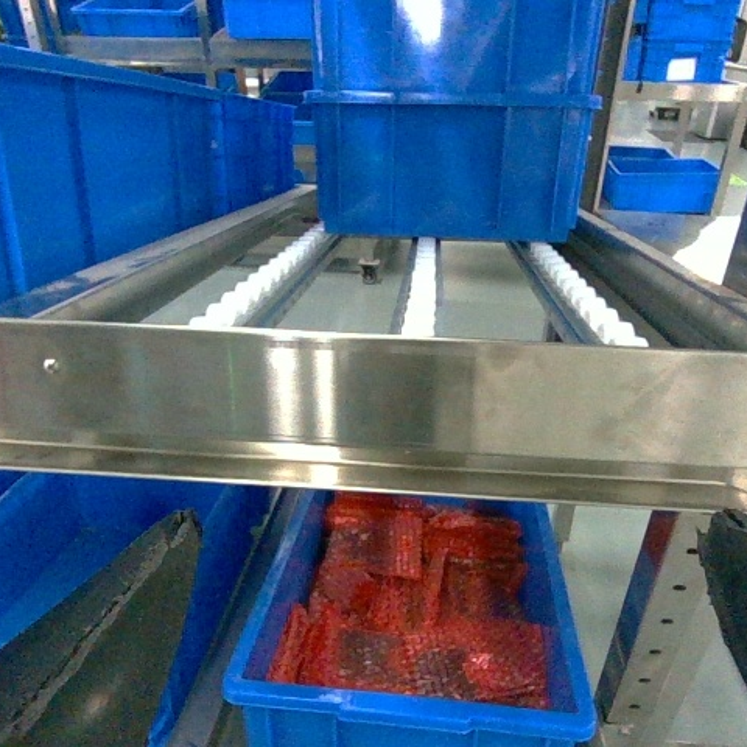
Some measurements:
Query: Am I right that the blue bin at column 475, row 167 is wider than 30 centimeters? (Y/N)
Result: N
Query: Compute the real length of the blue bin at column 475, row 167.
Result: Somewhere around 32.7 centimeters.
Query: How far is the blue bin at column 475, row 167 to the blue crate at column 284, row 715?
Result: They're about 64.1 centimeters apart.
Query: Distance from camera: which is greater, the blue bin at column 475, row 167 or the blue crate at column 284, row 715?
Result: Farther: the blue bin
